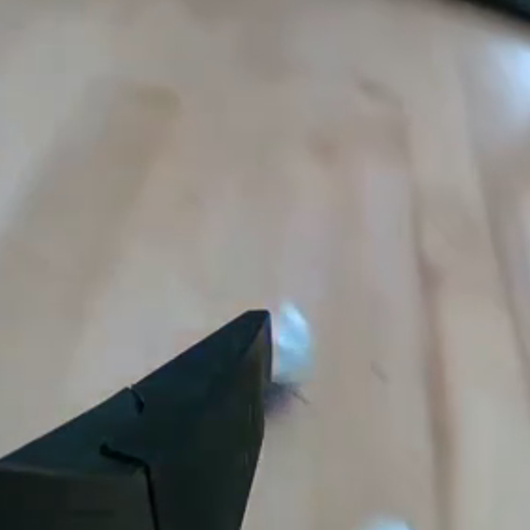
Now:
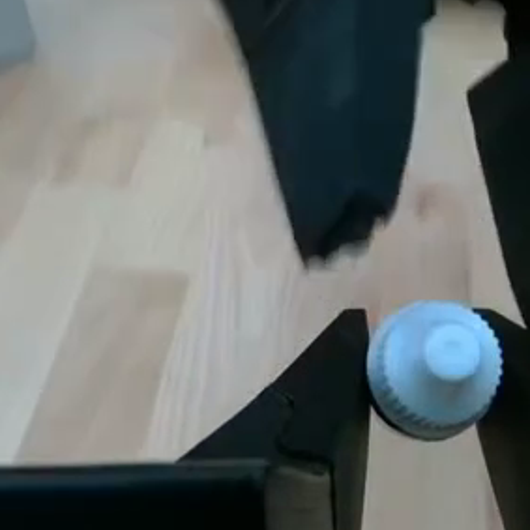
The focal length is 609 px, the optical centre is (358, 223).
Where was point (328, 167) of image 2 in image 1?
moved
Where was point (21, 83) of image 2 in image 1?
out of view
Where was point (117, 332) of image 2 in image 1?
[117, 119]
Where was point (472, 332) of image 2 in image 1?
moved
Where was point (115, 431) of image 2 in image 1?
[117, 179]
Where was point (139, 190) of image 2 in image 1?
[135, 36]
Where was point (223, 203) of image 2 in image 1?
[208, 60]
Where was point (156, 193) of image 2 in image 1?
[150, 42]
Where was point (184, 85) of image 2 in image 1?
out of view
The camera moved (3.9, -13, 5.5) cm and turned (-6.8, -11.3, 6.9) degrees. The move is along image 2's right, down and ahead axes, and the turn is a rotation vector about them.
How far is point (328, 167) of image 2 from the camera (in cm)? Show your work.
In image 1: it moved, so can't triangulate
Estimated depth ≈ 7.3 cm
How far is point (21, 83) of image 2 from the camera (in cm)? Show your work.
In image 1: out of view, so can't triangulate
Estimated depth ≈ 37.3 cm
